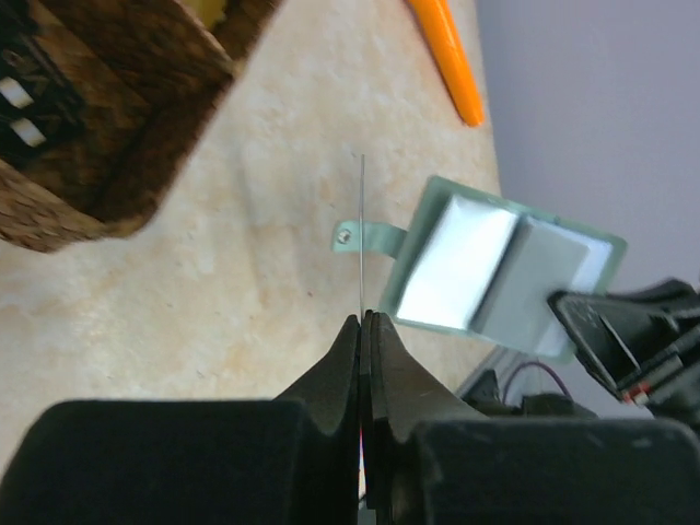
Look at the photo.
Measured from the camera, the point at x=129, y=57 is 25.4 cm away.
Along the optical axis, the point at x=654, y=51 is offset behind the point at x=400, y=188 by 11.9 cm.
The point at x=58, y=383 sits 24.1 cm from the camera.
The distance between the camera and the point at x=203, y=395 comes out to 30.6 cm.
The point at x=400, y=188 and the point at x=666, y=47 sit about 44.5 cm from each other.
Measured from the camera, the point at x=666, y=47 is 61.8 cm away.
